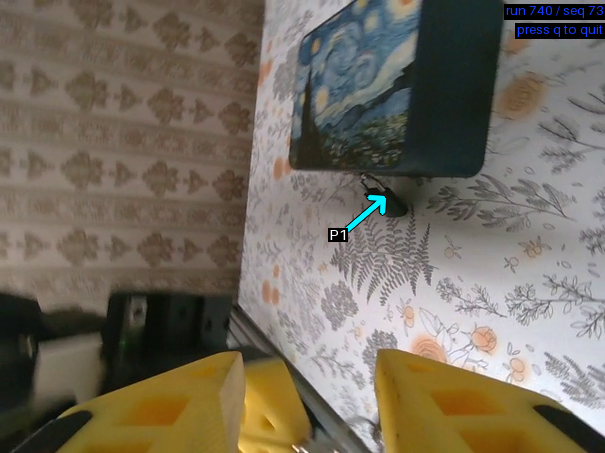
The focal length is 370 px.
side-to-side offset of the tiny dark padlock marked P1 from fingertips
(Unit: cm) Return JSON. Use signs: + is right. {"right_cm": 6.6}
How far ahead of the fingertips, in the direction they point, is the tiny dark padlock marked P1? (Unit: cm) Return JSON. {"result_cm": 22.2}
